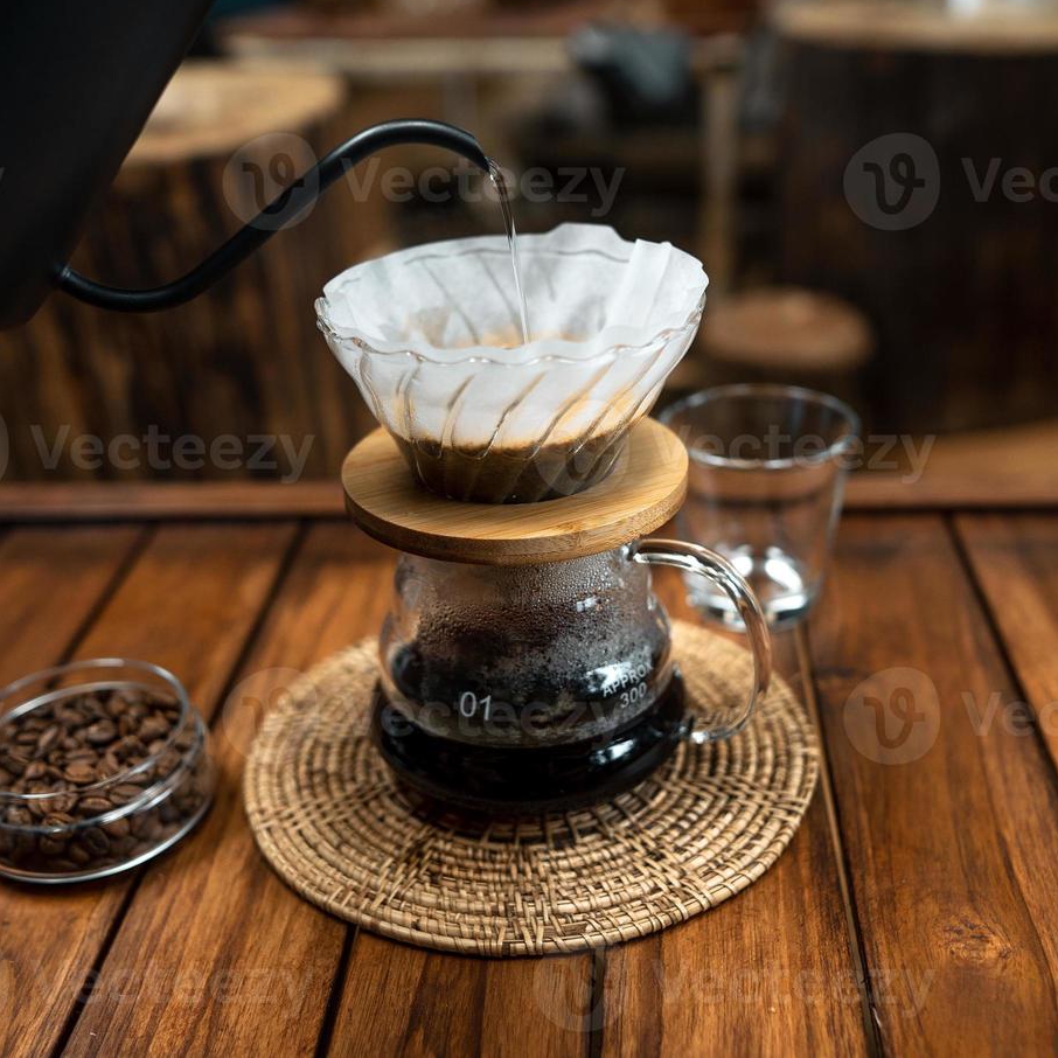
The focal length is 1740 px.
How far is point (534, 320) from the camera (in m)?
0.584
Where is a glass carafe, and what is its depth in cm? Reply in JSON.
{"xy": [542, 677], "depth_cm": 55.5}
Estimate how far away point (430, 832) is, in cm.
58.0
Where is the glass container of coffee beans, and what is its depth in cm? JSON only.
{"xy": [81, 772], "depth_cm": 58.0}
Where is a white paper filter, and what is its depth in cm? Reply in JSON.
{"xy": [513, 361], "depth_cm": 49.6}
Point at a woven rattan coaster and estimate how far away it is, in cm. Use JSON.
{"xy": [534, 858], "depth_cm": 56.5}
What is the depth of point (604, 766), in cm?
57.0
